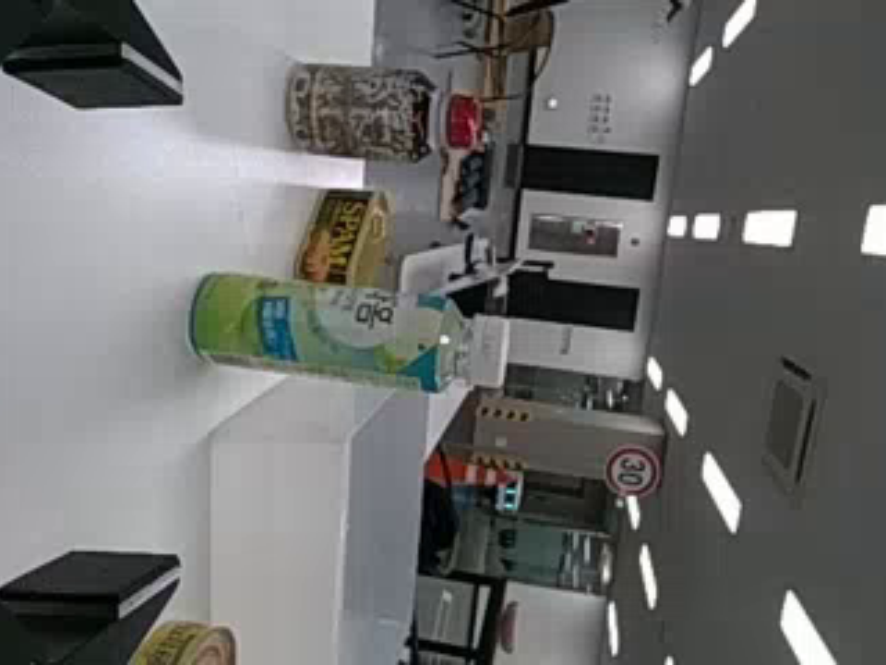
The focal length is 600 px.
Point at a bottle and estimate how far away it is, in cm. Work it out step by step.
Pixel: (364, 336)
Endpoints: (343, 377), (355, 289)
Apparent size = sqrt((355 - 343)^2 + (377 - 289)^2) = 89 px
Actual size: about 4.9 cm
Depth = focal length * actual size / apparent size = 600 * 4.9 / 89 = 33.0 cm
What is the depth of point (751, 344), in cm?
515.4
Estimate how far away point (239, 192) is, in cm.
37.8
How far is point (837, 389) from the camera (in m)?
3.583
